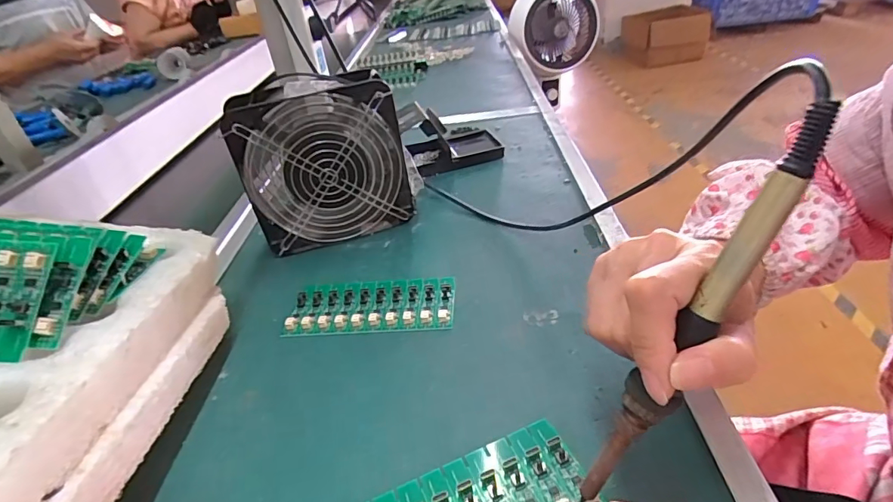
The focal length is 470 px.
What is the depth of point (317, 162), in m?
0.434
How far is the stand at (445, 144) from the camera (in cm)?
60.6
